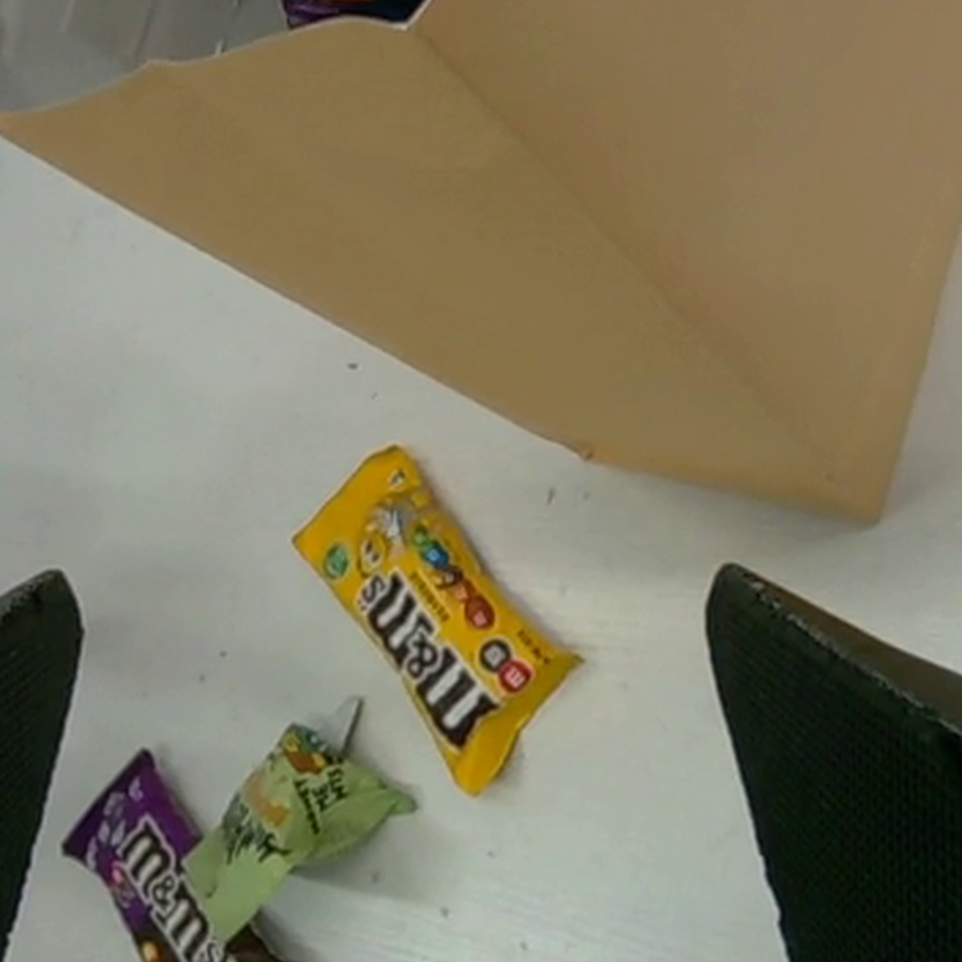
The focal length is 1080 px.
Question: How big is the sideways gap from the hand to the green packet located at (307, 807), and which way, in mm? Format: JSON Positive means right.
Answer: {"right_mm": -35}

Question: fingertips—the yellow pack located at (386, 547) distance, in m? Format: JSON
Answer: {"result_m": 0.281}

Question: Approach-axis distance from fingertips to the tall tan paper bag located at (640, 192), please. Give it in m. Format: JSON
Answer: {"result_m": 0.072}

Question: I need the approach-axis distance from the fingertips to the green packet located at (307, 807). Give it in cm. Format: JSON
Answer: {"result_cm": 6.5}

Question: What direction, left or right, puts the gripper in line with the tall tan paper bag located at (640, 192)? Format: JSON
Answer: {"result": "right"}

